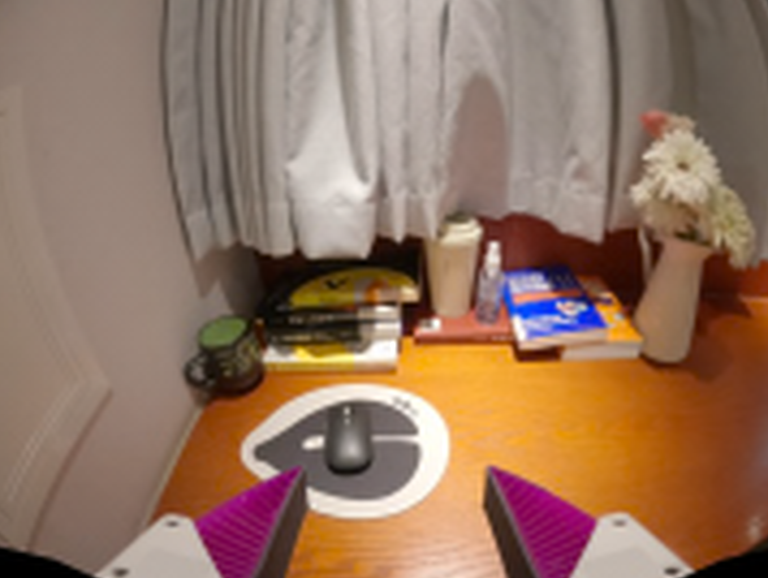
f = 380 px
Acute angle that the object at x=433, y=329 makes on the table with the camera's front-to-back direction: 82 degrees
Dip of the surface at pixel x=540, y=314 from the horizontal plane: 7 degrees
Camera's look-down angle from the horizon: 29 degrees
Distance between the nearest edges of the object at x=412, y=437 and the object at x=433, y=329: 0.110 m
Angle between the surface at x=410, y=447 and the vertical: 89 degrees
